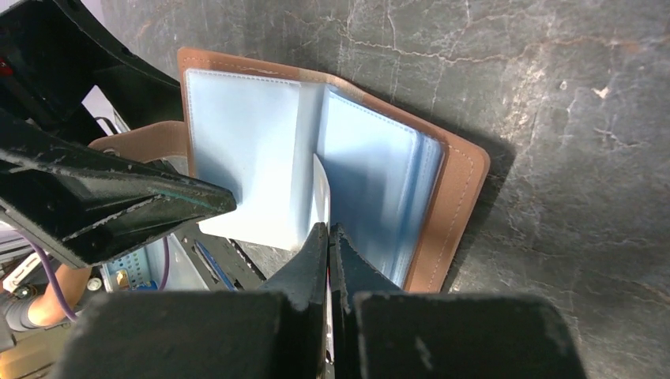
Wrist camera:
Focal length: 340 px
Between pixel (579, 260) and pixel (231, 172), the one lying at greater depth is pixel (231, 172).
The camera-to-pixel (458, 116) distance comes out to 116 millimetres.
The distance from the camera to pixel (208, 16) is 248 millimetres.
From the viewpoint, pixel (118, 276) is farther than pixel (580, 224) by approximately 687 millimetres.
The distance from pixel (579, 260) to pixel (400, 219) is 57 millimetres.
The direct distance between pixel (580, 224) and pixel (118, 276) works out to 910 millimetres.
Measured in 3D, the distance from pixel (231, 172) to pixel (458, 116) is 114 millimetres.
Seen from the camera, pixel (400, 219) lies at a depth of 131 millimetres.
